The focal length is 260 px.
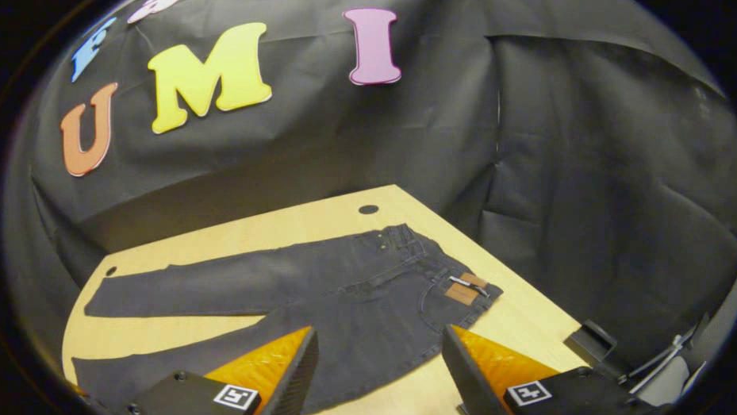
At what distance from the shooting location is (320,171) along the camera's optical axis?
72.7 cm

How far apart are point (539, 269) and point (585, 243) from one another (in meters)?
0.256

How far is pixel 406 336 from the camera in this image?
0.872 ft

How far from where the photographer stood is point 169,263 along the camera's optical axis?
478mm

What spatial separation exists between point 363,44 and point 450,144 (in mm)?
465

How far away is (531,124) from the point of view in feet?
2.337

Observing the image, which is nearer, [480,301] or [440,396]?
[440,396]

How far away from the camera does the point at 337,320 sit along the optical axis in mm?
302

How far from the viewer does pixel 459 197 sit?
903 mm

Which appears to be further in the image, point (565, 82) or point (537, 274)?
point (537, 274)

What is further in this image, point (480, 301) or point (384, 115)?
point (384, 115)

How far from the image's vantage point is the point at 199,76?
0.475 m

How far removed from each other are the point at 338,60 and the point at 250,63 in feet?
0.770

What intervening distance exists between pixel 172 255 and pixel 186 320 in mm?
312

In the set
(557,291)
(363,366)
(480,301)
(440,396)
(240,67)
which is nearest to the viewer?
(440,396)

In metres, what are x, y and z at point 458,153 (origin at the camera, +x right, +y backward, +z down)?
(0.312, -0.832, -0.218)

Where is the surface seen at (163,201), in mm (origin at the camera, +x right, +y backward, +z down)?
(-606, -571, -36)

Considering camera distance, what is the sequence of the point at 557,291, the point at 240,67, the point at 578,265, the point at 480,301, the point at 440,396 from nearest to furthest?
the point at 440,396, the point at 480,301, the point at 240,67, the point at 578,265, the point at 557,291

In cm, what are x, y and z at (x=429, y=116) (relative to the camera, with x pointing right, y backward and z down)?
(19.4, -76.6, -34.0)

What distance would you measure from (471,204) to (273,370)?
97.5cm

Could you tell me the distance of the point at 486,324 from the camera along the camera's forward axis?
273 millimetres

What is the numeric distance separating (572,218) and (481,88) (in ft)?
2.004

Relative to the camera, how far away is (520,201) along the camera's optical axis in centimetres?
86.8
